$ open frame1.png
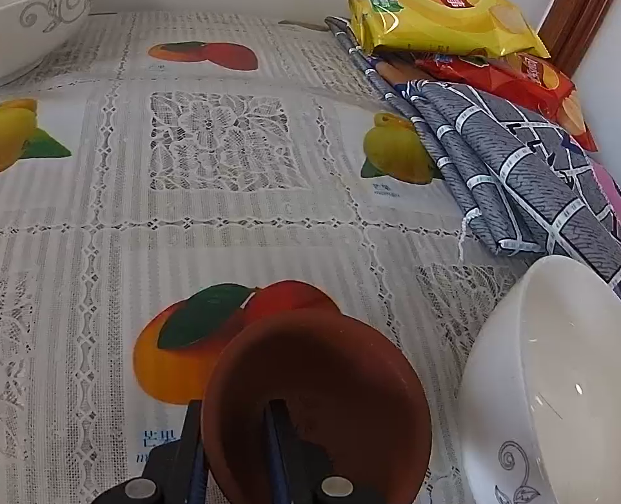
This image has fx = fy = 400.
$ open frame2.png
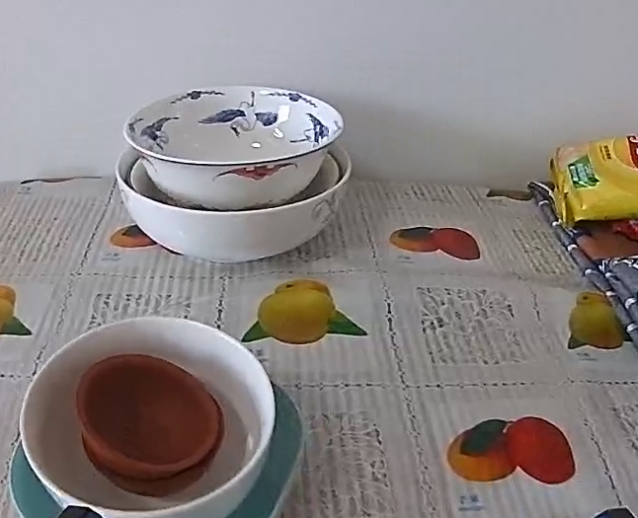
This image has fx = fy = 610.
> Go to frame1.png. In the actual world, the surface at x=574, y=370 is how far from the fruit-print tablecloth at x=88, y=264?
roughly 23.9 cm
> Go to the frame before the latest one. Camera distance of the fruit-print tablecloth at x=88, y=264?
It's about 14.1 cm away.
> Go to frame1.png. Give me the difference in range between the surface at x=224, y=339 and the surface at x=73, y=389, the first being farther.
The surface at x=224, y=339 is 3.0 cm farther back.
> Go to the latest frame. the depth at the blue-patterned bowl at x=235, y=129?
Around 57.4 cm.
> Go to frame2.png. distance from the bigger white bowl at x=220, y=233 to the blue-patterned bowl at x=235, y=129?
Around 16.8 cm.
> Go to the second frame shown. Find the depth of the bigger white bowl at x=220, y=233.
I'd estimate 44.3 cm.
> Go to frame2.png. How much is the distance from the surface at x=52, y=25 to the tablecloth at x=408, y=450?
51.2 cm or so.
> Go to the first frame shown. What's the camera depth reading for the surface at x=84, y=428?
Somewhere near 10.4 cm.
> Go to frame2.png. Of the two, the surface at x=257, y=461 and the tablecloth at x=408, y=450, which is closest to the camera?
It's the surface at x=257, y=461.
